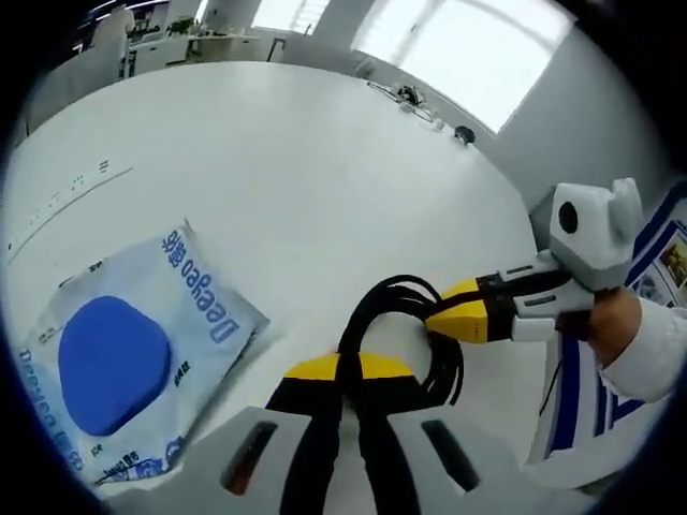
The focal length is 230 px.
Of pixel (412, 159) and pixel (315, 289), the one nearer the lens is pixel (315, 289).
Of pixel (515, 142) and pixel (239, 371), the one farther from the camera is pixel (515, 142).
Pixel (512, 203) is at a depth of 73 centimeters.
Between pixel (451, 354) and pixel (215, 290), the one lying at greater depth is pixel (451, 354).
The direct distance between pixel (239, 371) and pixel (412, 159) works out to 45 centimeters.
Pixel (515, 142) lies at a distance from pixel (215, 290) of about 209 centimeters.
